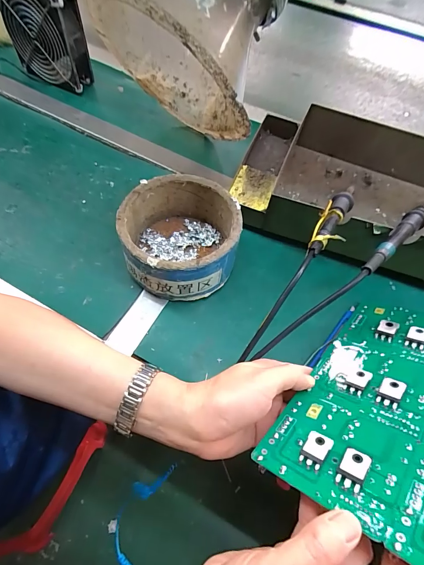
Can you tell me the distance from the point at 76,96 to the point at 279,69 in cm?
37.8

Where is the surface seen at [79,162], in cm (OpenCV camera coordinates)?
(-18.5, -16.4, 43.7)

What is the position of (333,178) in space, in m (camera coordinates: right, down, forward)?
(0.163, -0.139, 0.449)

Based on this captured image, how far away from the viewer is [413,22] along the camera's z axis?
74.3 cm

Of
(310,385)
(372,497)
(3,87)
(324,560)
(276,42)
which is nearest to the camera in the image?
(324,560)

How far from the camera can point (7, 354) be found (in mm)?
251

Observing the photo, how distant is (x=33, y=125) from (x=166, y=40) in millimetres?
225

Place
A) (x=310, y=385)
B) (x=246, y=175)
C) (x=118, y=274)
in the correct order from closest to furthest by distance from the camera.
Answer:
1. (x=310, y=385)
2. (x=118, y=274)
3. (x=246, y=175)

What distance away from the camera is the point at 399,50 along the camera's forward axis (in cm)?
68.2

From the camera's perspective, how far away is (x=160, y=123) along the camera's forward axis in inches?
19.49

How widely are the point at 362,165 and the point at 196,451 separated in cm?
42.8

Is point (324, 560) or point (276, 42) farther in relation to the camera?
point (276, 42)

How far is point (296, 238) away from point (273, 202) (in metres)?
0.059

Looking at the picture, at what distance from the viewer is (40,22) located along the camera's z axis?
43.7 cm

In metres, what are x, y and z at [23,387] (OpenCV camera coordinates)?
(-0.162, 0.091, 0.257)

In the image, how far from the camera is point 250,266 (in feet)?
1.215

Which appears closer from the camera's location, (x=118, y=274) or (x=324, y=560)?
(x=324, y=560)

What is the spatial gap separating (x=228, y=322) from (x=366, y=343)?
131mm

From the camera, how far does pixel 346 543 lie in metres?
0.166

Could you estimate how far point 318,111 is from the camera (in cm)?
41.5

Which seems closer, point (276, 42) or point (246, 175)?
point (246, 175)

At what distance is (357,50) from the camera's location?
0.671 metres

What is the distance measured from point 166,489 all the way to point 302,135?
0.956 meters
